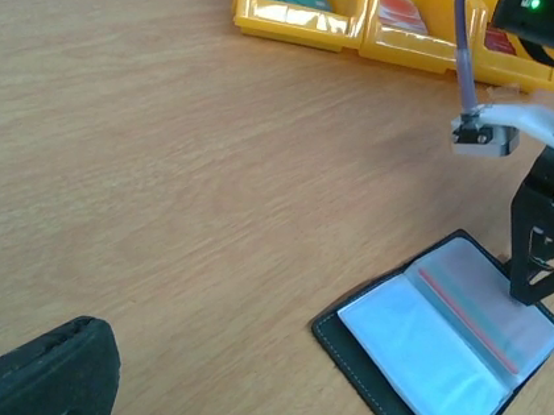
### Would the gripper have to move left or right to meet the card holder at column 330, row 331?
Left

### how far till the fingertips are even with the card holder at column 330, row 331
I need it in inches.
Roughly 6.0 in

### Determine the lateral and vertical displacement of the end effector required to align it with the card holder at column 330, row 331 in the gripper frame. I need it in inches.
Left 0.7 in and down 5.5 in

